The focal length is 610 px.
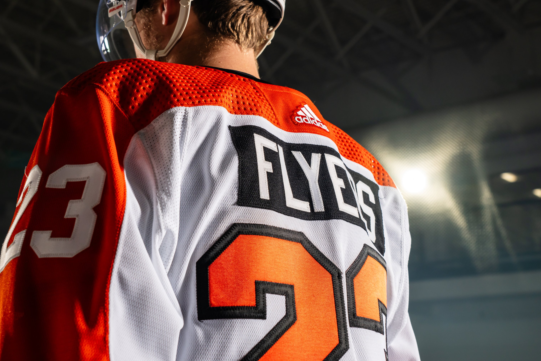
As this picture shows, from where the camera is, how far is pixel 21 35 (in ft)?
24.2

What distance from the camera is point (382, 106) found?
8063mm

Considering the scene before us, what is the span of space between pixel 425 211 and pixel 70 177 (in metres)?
7.32

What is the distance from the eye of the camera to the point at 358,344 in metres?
0.77

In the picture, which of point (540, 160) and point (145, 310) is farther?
point (540, 160)

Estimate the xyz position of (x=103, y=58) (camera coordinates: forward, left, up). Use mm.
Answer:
(1347, 376, 274)

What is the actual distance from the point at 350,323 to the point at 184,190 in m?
0.28

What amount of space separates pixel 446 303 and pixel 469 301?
0.26 metres

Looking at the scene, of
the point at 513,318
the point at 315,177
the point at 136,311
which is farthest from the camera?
the point at 513,318

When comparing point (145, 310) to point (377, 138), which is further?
point (377, 138)

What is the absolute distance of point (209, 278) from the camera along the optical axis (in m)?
0.64

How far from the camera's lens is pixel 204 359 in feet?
2.06

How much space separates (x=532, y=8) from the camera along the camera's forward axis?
6845 mm

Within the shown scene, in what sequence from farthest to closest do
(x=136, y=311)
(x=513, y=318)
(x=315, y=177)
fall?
(x=513, y=318), (x=315, y=177), (x=136, y=311)

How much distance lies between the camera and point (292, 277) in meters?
0.71

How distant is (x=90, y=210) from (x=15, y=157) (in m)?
10.8

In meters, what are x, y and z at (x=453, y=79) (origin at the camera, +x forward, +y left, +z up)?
(7.58, -2.27, 1.25)

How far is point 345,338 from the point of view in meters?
0.75

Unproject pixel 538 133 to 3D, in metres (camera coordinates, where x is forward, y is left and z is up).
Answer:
(6.83, -2.97, 0.52)

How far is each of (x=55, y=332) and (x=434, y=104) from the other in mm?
7619

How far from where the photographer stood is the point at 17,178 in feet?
34.6

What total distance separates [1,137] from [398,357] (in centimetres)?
1050

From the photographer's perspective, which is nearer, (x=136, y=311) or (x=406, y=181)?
(x=136, y=311)
